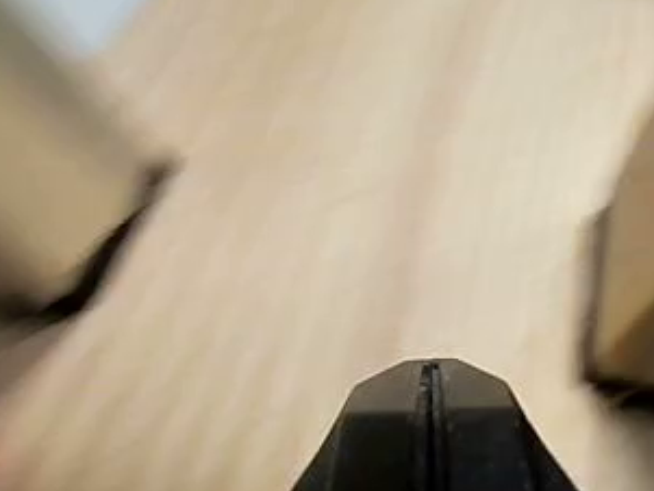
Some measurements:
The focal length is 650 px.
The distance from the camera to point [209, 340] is 4 in.
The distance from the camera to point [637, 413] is 4 in.
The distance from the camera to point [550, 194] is 5 in.
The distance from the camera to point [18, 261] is 5 in.
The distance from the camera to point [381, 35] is 7 in.
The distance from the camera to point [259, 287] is 5 in.
